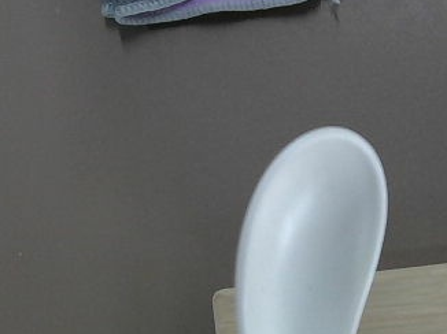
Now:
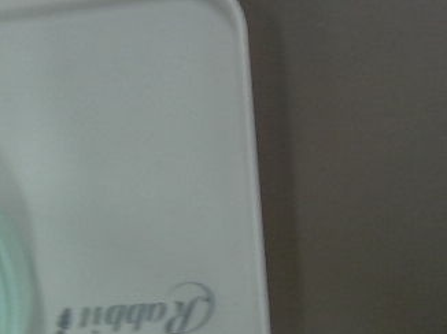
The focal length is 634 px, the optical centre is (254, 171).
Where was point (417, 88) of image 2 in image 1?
[108, 316]
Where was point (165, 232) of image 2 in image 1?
out of view
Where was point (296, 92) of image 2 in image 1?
[0, 320]
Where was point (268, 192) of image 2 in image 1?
out of view
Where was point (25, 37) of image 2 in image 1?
out of view
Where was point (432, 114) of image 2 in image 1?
out of view
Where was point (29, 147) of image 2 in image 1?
out of view
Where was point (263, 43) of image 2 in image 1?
out of view
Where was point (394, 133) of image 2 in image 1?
out of view
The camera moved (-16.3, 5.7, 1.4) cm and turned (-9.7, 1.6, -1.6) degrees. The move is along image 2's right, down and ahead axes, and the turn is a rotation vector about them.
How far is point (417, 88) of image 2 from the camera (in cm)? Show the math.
In image 1: (108, 316)
Lens distortion: small
Without the rotation = (108, 316) rotated by (9.7, -1.6, 1.6) degrees = (90, 203)
Parallax in x = 90 - 417 = -327 px
Pixels from centre = 90 - 254 = -164 px
Depth = (focal length * move right - pixels from centre * move ahead) / parallax = (634 * (-16.3) - (-164) * 1.4) / (-327) = (-10334.2 - (-229.6)) / (-327) = -10104.6 / (-327) = 30.9 cm
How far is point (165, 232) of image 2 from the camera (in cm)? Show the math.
In image 1: out of view, so can't triangulate
Estimated depth: about 33.0 cm
